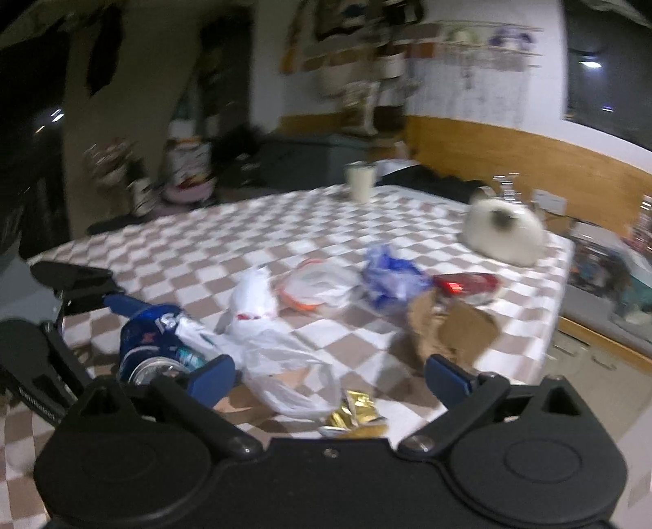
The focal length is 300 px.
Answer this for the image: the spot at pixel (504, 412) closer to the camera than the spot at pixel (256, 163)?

yes

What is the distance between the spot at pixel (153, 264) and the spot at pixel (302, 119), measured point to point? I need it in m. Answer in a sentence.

The 3D distance between the spot at pixel (153, 264) and the spot at pixel (302, 119) comes to 2.10 m.

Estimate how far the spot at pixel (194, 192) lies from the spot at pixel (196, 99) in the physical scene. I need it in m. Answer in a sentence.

In the real scene, the spot at pixel (196, 99) and the spot at pixel (194, 192) are separated by 0.96 m, point to point.

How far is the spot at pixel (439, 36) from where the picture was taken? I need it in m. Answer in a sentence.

In this image, the depth of the spot at pixel (439, 36) is roughly 1.17 m.

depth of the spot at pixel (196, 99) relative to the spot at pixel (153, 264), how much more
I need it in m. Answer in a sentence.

Seen from the camera, the spot at pixel (196, 99) lies further off than the spot at pixel (153, 264) by about 1.74 m.

